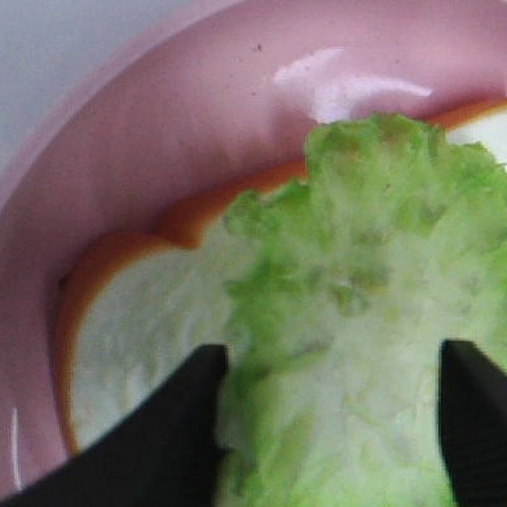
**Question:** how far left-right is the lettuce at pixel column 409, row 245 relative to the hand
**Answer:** Right by 1.9 cm.

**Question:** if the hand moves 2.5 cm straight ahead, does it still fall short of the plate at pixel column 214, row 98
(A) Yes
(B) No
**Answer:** (A) Yes

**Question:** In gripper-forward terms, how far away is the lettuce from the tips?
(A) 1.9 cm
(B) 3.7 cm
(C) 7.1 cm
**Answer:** (B) 3.7 cm

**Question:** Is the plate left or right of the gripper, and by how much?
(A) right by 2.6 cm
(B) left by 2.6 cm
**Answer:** (B) left by 2.6 cm

